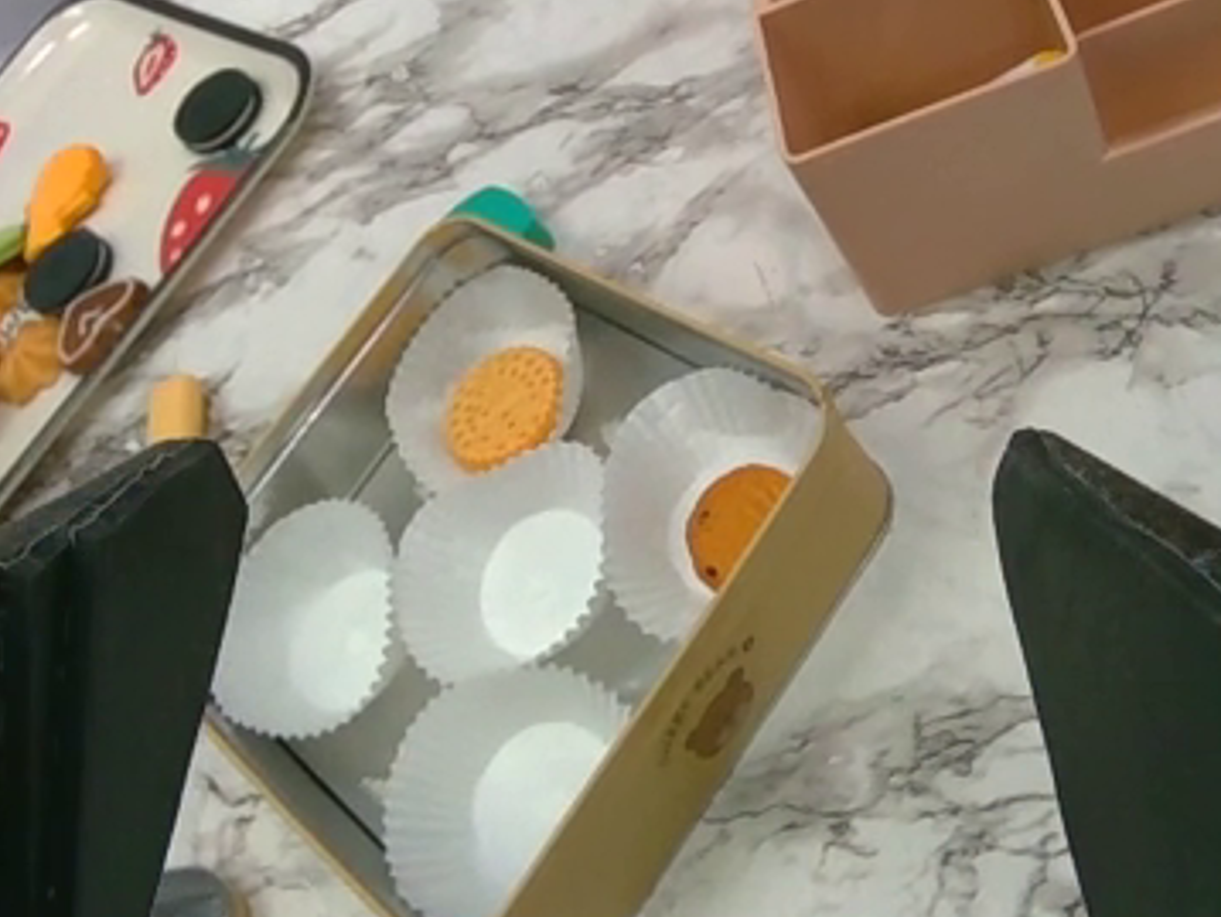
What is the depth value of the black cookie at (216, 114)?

65.0 centimetres.

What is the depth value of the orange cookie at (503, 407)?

46.4 centimetres.

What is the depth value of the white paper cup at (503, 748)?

40.6 centimetres.

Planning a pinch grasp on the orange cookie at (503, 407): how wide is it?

4.8 centimetres.

